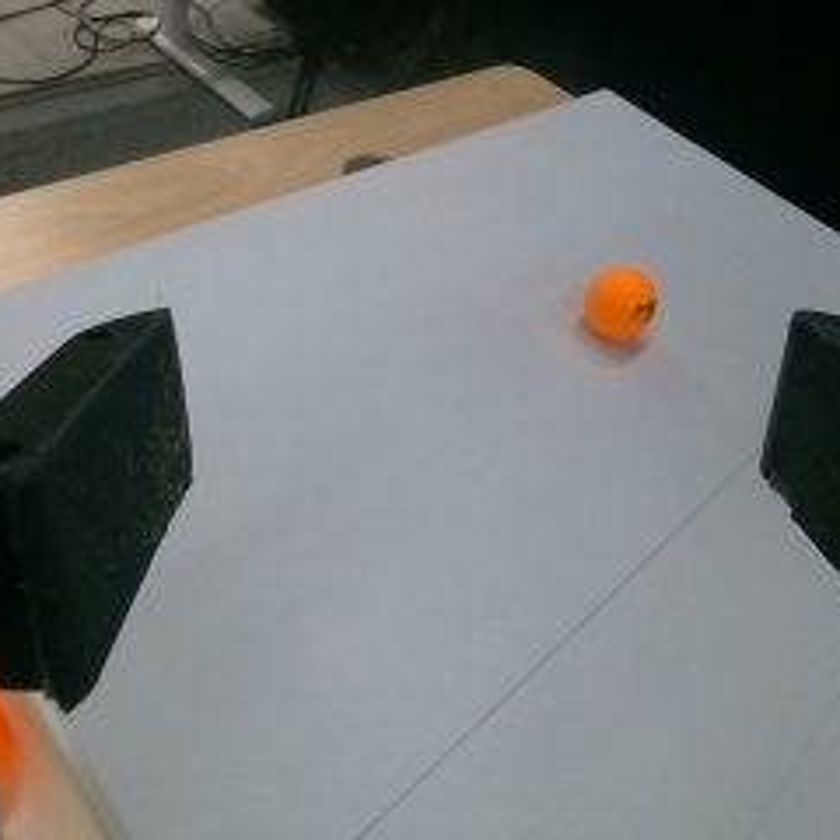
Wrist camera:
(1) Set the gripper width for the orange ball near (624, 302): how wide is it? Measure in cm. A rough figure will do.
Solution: 4 centimeters
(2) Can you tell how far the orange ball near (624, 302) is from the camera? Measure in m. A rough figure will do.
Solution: 0.41 meters from the camera.
